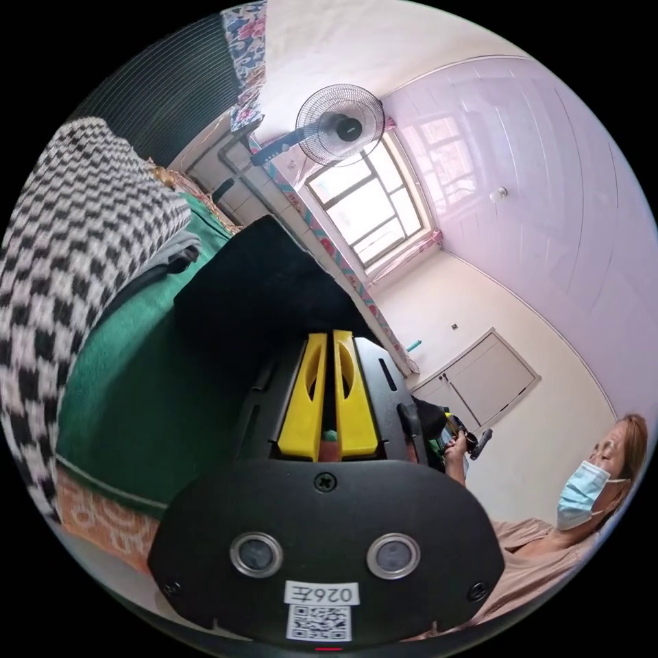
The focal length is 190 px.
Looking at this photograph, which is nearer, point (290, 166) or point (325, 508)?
point (325, 508)

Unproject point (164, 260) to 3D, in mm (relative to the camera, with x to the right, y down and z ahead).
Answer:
(-301, -133, 256)

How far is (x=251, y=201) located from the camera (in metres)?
1.252

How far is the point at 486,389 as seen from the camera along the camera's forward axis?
2.519m

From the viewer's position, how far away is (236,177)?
904 millimetres

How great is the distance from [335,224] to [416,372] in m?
3.273

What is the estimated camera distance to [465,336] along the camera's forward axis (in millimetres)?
3120

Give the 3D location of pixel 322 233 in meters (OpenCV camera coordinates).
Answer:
(-0.071, -0.881, 1.554)

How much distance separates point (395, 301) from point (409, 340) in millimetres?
1079

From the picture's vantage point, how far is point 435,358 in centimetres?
327.2

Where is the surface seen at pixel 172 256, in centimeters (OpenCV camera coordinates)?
(-30.0, -14.8, 27.4)

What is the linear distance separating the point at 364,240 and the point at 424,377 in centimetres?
313.1

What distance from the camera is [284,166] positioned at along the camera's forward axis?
1.829 meters

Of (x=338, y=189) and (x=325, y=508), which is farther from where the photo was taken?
(x=338, y=189)

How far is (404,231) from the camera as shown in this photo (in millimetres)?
4010

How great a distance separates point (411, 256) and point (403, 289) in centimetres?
85.0

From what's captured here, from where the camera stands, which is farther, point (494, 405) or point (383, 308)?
point (383, 308)

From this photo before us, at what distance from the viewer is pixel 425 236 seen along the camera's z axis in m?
3.979

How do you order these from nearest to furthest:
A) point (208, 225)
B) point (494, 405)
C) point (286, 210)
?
point (208, 225) → point (286, 210) → point (494, 405)

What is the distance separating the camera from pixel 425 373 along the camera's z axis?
3.245 meters

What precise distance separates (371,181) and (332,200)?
0.928 m

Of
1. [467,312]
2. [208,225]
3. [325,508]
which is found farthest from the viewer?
[467,312]

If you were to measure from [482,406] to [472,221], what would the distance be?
3.308 m
